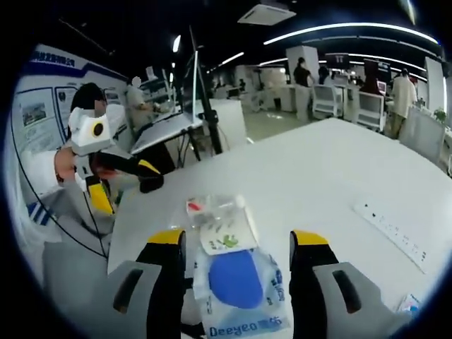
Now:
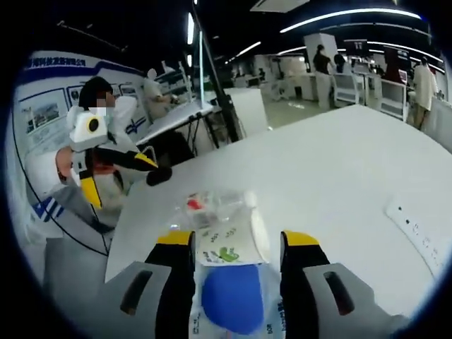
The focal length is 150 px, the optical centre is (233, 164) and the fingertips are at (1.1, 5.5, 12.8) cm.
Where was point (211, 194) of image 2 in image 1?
[208, 198]
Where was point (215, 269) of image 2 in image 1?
[217, 257]
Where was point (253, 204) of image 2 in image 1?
[242, 205]
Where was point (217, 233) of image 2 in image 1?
[220, 225]
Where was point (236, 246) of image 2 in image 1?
[235, 233]
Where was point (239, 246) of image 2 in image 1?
[238, 233]
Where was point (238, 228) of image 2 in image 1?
[235, 221]
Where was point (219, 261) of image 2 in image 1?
[222, 248]
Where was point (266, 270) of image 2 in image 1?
[258, 253]
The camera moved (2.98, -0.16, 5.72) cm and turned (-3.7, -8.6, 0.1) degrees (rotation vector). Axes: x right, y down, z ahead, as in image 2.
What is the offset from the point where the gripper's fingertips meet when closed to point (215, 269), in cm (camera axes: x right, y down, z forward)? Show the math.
In image 1: (217, 257)
Lens distortion: too large to triangulate
Depth by eye ≈ 16.3 cm
Right of the camera ≈ -2.5 cm
Down from the camera ≈ 14.0 cm
Offset = (right, down, depth) - fingertips = (-2.5, 14.0, 16.3) - (1.1, 5.5, 12.8) = (-3.6, 8.5, 3.5) cm
If I closed now, would that point be between the fingertips? no
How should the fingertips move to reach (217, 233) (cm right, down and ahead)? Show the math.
In image 1: (220, 225)
Lens distortion: small
With the camera's turn undone = (220, 225) rotated by (3.7, 8.6, -0.1) degrees = (243, 214)
Disparity in x = 243 - 217 = 26 px
Pixels from centre = 243 - 233 = 10 px
Depth = (focal length · move right - pixels from centre · move ahead) / disparity = (150 · 2.98 - 10 · 5.72) / 26 = (447 - 57.2) / 26 = 389.8 / 26 = 15.0 cm
Right of the camera ≈ -1.7 cm
Down from the camera ≈ 7.5 cm
Offset = (right, down, depth) - fingertips = (-1.7, 7.5, 15.0) - (1.1, 5.5, 12.8) = (-2.8, 2.0, 2.2) cm
If I closed now, would that point be between the fingertips? no
